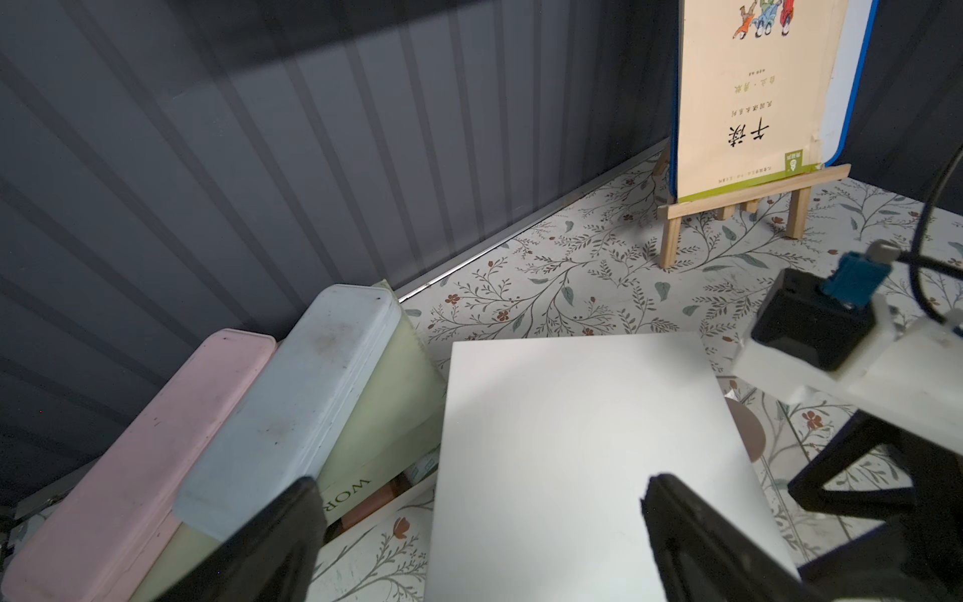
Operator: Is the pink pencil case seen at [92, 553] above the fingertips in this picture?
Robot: No
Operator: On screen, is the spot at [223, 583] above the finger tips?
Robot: No
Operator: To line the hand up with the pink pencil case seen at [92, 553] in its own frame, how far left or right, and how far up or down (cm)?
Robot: 25 centimeters left, 14 centimeters down
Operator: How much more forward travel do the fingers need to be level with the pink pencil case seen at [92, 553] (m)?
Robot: About 0.06 meters
